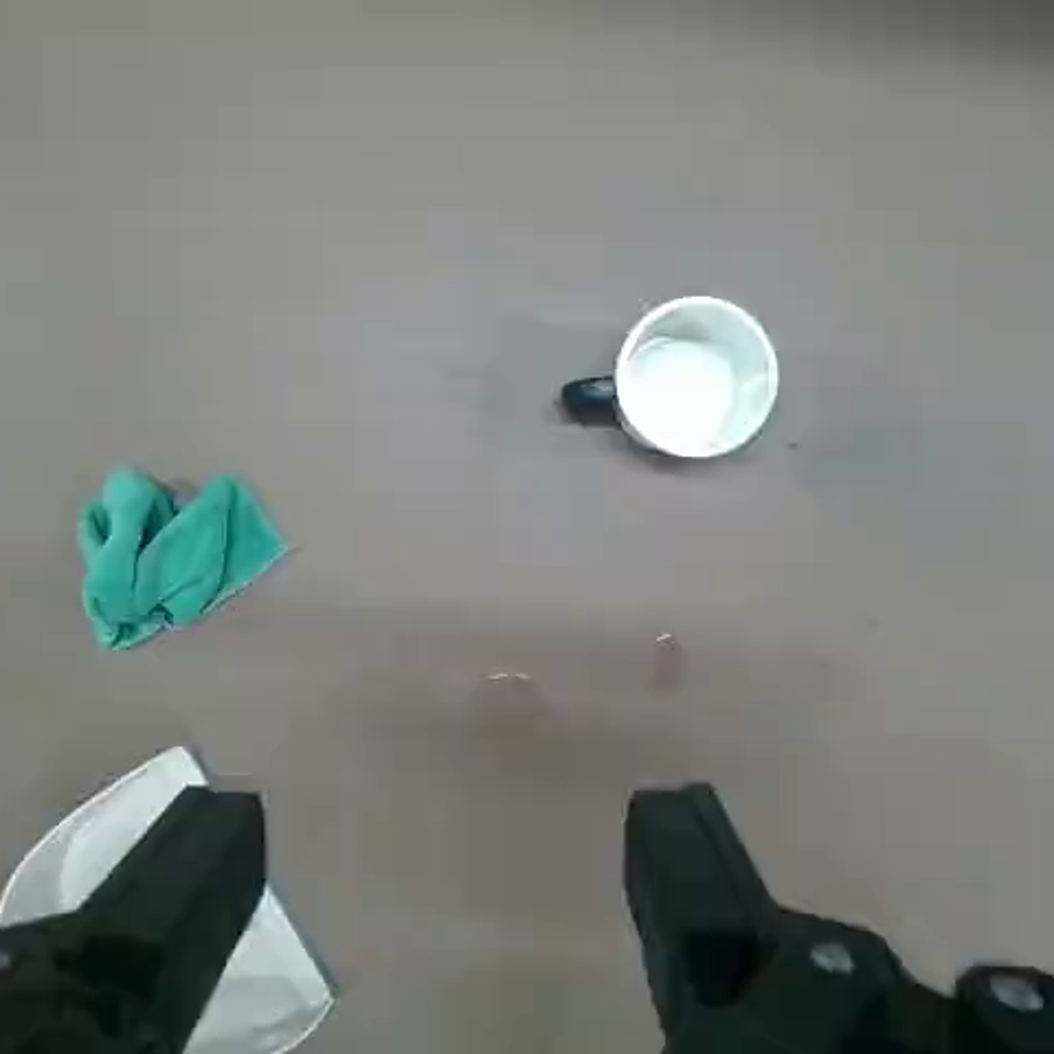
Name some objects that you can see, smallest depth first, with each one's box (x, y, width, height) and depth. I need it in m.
green cloth: [77, 468, 211, 182], 0.565 m
white mug: [560, 296, 220, 163], 0.573 m

